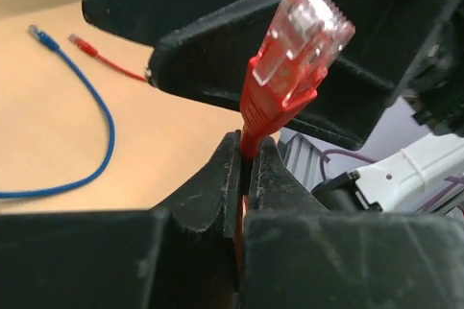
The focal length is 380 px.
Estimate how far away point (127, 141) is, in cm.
47.2
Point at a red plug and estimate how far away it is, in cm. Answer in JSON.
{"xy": [308, 32], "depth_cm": 6.8}
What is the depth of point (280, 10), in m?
0.073
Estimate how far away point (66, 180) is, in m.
0.380
